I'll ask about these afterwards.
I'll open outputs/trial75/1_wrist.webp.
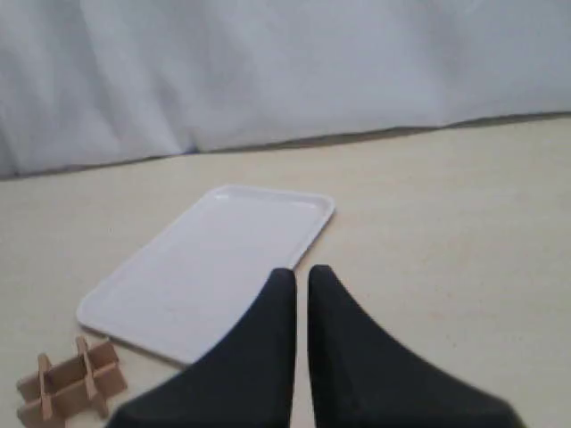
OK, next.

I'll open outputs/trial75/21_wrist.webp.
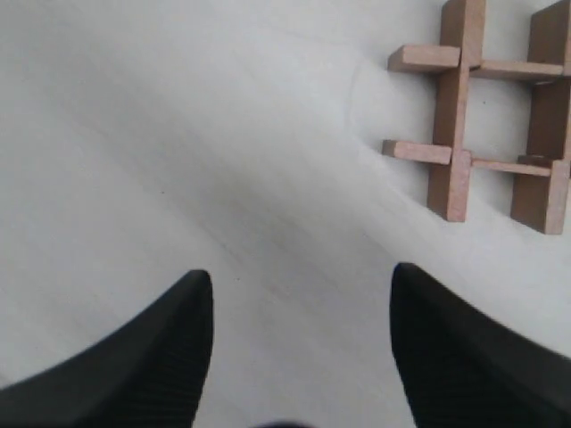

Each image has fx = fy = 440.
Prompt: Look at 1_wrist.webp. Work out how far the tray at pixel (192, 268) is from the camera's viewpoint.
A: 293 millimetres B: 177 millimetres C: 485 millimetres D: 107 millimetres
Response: C: 485 millimetres

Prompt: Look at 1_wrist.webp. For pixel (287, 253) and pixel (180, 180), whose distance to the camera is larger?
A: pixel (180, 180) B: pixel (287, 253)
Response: A: pixel (180, 180)

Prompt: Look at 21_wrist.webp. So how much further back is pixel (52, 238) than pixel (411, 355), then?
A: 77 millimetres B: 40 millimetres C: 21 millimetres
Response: A: 77 millimetres

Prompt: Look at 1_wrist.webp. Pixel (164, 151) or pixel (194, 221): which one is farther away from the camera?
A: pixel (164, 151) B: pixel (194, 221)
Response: A: pixel (164, 151)

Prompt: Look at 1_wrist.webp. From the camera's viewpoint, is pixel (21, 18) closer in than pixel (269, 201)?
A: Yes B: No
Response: B: No

